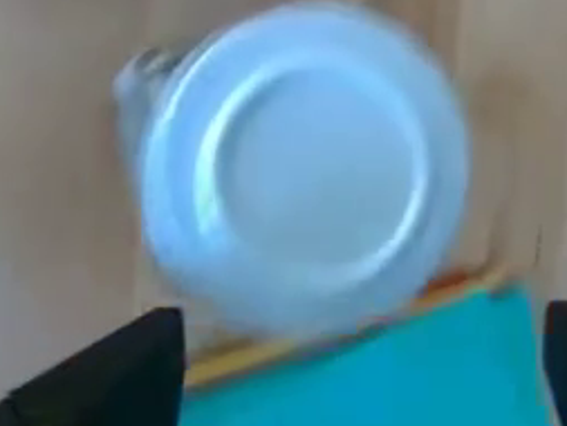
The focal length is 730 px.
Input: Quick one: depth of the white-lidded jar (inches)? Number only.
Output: 3.7
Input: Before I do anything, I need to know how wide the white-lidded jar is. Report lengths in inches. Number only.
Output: 1.8
